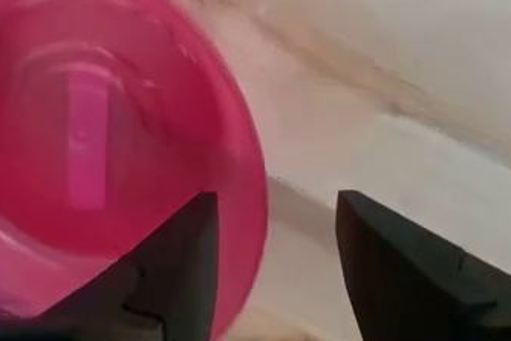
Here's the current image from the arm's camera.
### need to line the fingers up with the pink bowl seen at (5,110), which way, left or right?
Left

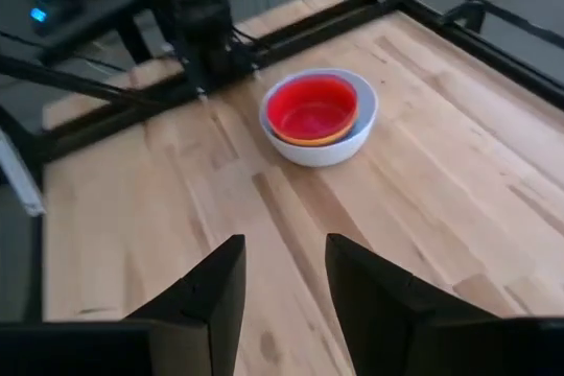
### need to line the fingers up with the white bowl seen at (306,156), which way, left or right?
Right

